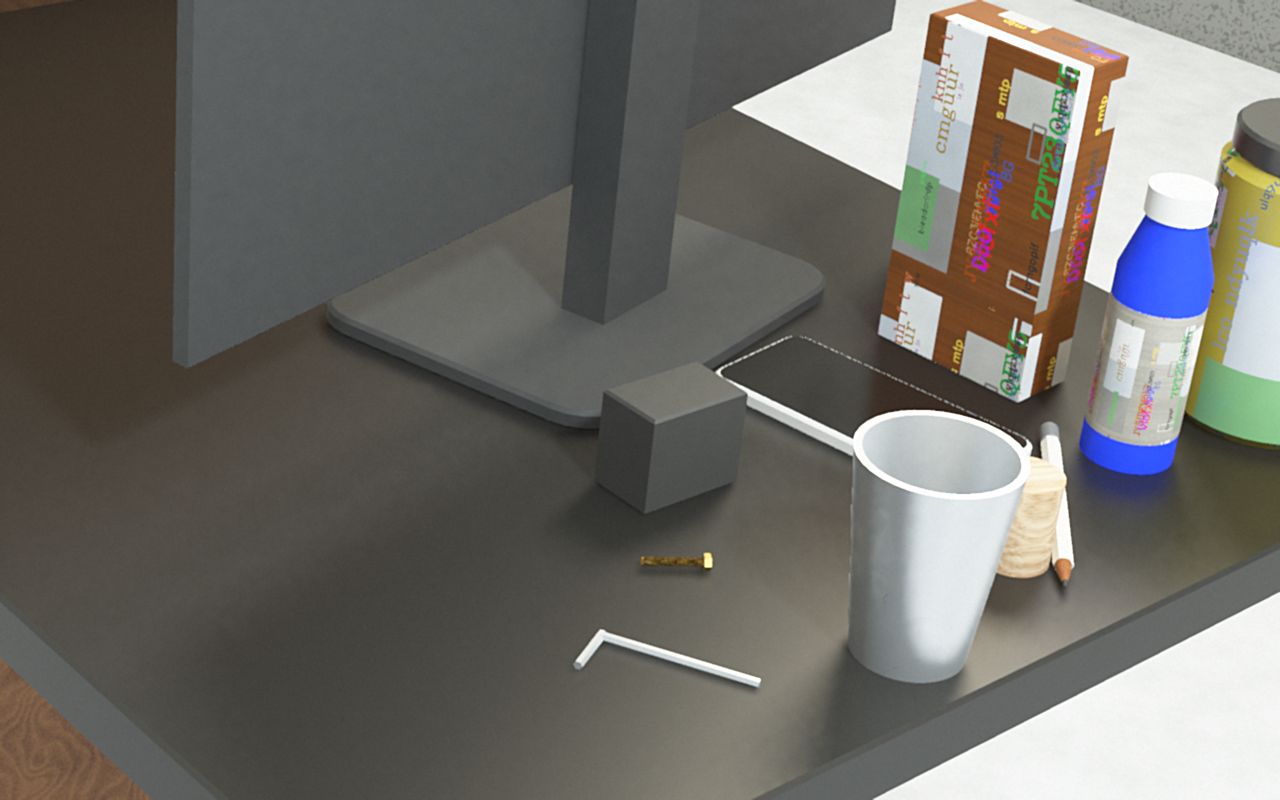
How distant is the monitor at (467, 141) from the pencil at (1062, 529)?
Best guess: 30.7 centimetres.
Compute the depth of the pencil at (1062, 529) in camera coordinates.
Approximately 107.9 centimetres.
Between the block at (670, 437) and the bolt at (679, 561), how far is it?
Roughly 5.7 centimetres in a straight line.
Determine the additional camera distance of pixel (542, 251) over the monitor at (467, 141).
Around 17.0 centimetres, I think.
What's the range from the camera to the block at (670, 437)?
105.9 centimetres.
From where this photo was taken, how far away is the bolt at (679, 561)?
103.3 centimetres from the camera.
What's the depth to pixel (118, 38)?
Roughly 149.8 centimetres from the viewpoint.
What's the camera's distance to pixel (1182, 184)?
110.5 centimetres, roughly.
